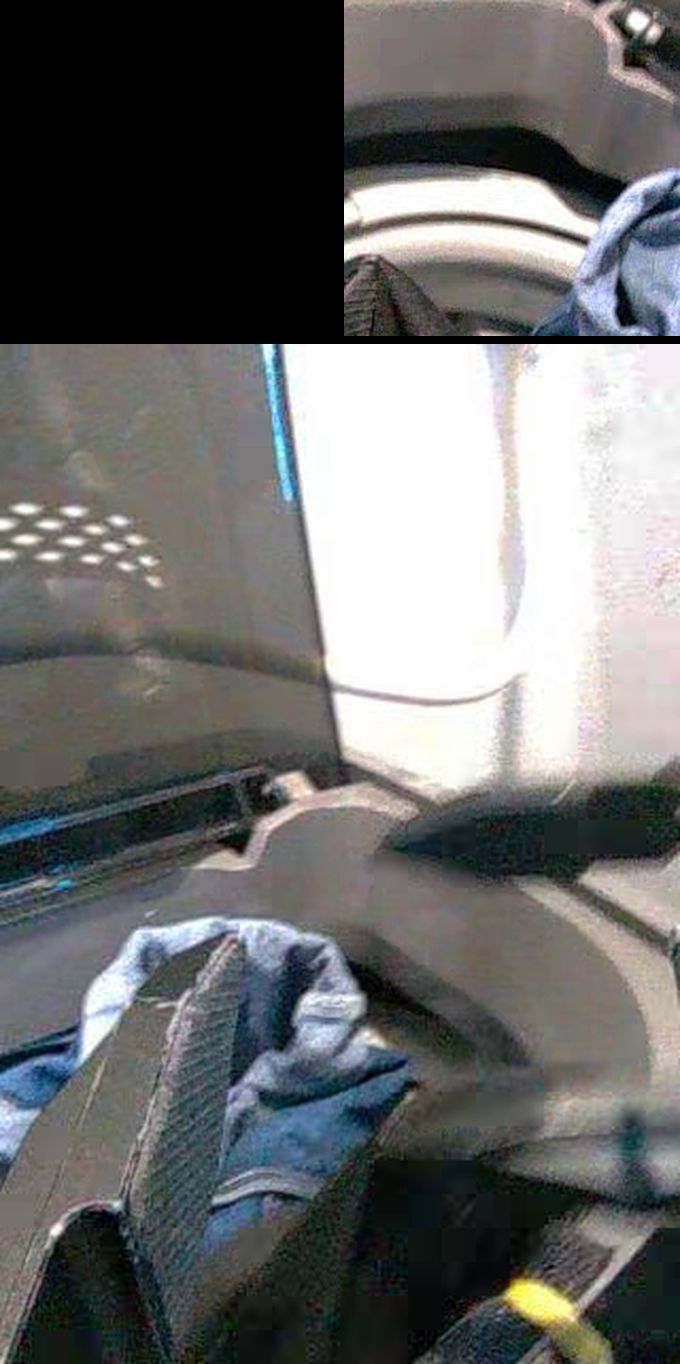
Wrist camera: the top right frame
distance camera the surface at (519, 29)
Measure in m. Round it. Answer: Close to 0.43 m.
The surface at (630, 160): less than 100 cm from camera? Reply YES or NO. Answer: YES
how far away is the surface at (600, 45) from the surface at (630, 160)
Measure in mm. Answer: Straight line: 76 mm.
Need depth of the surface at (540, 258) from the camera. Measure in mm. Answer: Close to 448 mm.
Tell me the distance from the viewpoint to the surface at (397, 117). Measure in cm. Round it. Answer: The surface at (397, 117) sits about 42 cm away.
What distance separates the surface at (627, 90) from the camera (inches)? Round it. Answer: That's 16 in.
